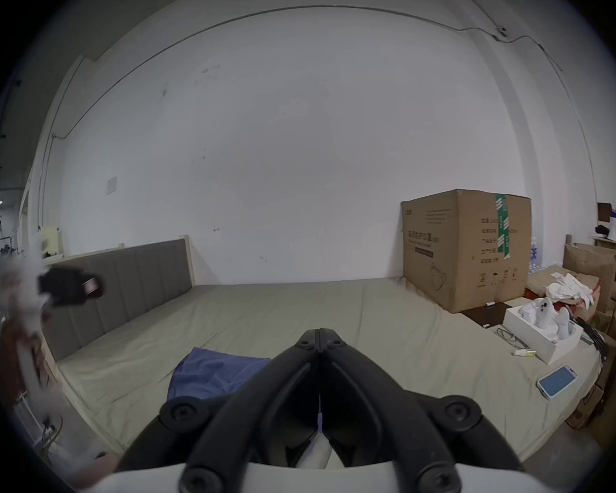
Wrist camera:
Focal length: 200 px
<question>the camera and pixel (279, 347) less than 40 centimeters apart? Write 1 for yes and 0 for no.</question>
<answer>0</answer>
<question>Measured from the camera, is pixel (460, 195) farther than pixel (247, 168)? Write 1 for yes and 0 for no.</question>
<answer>0</answer>
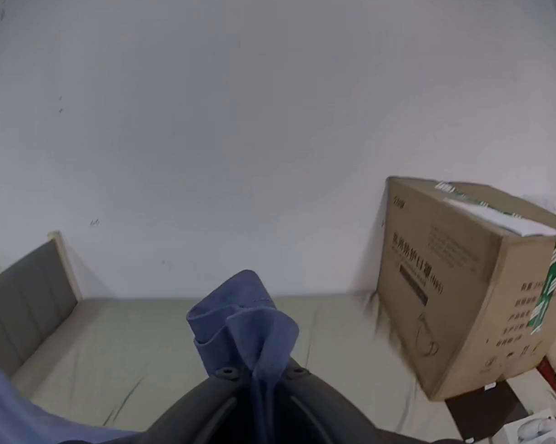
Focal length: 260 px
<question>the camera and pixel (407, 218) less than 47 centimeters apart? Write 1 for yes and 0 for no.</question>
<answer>0</answer>
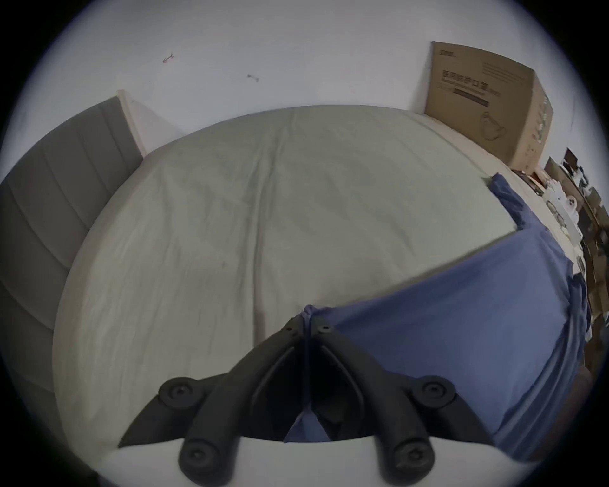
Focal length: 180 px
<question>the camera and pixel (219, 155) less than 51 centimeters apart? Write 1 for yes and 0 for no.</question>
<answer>1</answer>
